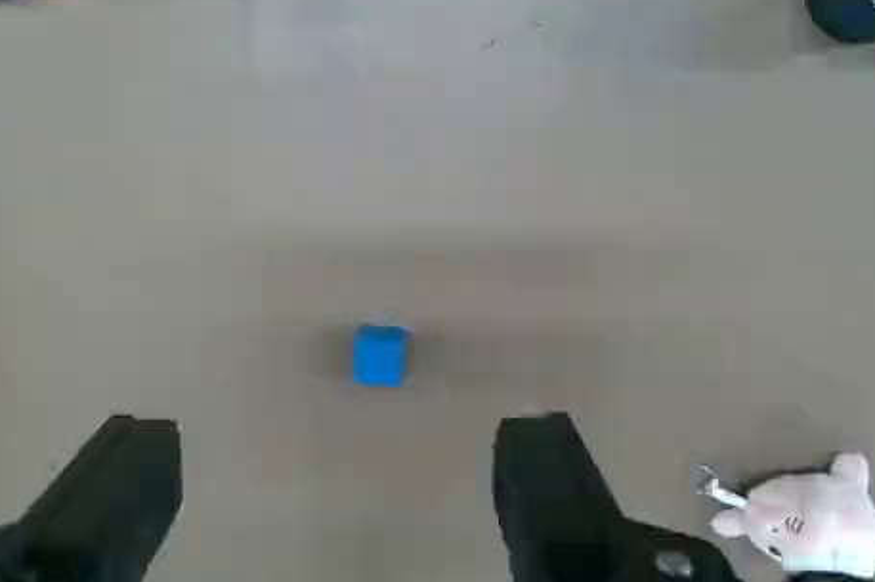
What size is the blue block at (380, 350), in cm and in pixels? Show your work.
True span ≈ 4.2 cm
Edge pixels: (378, 383), (382, 326)
Apparent span = √((382 − 378)² + (383 − 326)²) = 57 px
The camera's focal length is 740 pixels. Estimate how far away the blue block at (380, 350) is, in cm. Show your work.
Depth = focal length × true span ÷ apparent span = 740 × 4.2 ÷ 57 = 54.5 cm
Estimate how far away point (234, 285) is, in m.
0.58
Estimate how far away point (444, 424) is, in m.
0.59
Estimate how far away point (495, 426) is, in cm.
58.7
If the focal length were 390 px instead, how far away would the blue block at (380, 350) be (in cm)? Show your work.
Depth = focal length × true span ÷ apparent span = 390 × 4.2 ÷ 57 = 28.7 cm
